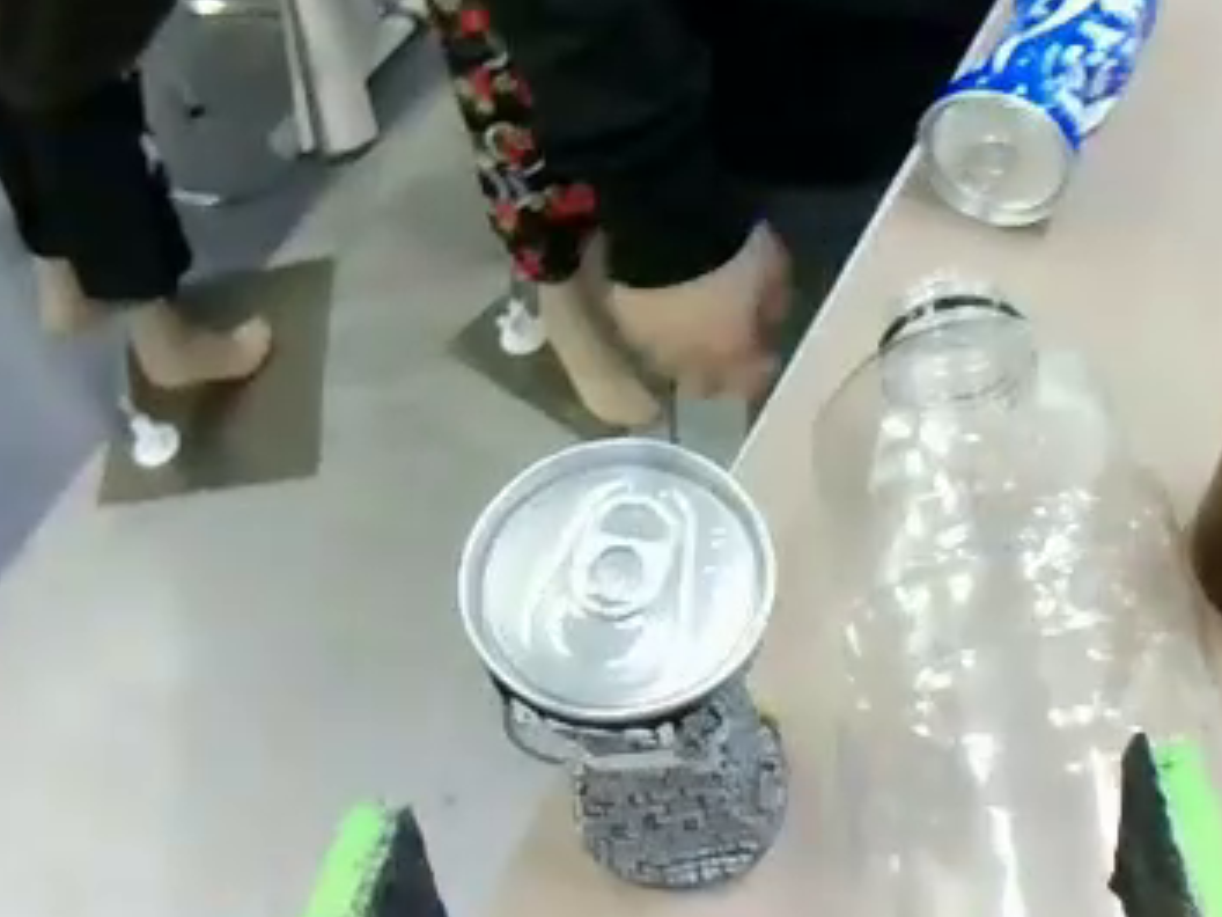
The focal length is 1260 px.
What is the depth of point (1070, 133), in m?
0.37
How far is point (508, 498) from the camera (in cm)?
21.2
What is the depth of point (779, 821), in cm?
27.7
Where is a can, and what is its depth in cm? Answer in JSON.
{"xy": [616, 574], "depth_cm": 20.3}
